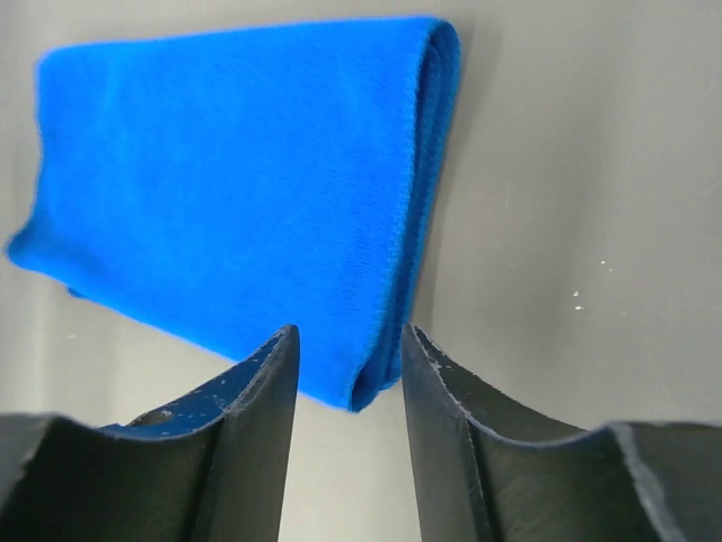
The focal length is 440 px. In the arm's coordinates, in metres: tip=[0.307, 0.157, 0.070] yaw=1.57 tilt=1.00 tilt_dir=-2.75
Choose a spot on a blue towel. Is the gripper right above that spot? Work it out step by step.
Blue towel: pixel (237, 180)
Spot straight below the gripper: (417, 321)
Error right in the image ≈ -0.092 m
Error up in the image ≈ 0.070 m
Image right, in the arm's axes = (cos(yaw), sin(yaw)) = (cos(1.57), sin(1.57)) = (0.001, 1.000)
Image up, in the arm's axes = (-sin(yaw), cos(yaw)) = (-1.000, 0.001)
Move = error right × image right + error up × image up = -0.092 × (0.001, 1.000) + 0.070 × (-1.000, 0.001) = (-0.070, -0.092) m
New position = tip + move = (0.307, 0.157) + (-0.070, -0.092) = (0.237, 0.065) m
Distance to move = √((-0.070)² + (-0.092)²) = 0.116 m
Lined up (within 0.02 m)? 0.116 ≥ 0.02, so no
